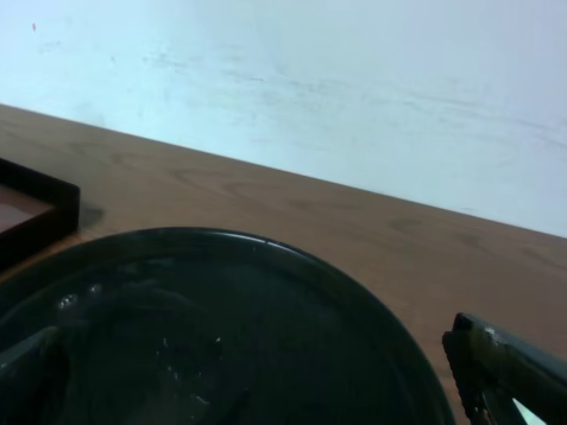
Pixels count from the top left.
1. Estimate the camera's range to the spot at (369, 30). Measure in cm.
It's roughly 52.4 cm from the lens.
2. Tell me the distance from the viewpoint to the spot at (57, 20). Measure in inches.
It's 25.2 in away.
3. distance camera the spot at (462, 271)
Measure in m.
It's 0.457 m away.
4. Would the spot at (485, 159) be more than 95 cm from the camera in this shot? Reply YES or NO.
NO
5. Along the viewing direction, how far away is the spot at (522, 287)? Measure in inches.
The spot at (522, 287) sits about 17.6 in away.
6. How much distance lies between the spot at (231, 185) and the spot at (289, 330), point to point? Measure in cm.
It comes to 28.8 cm.
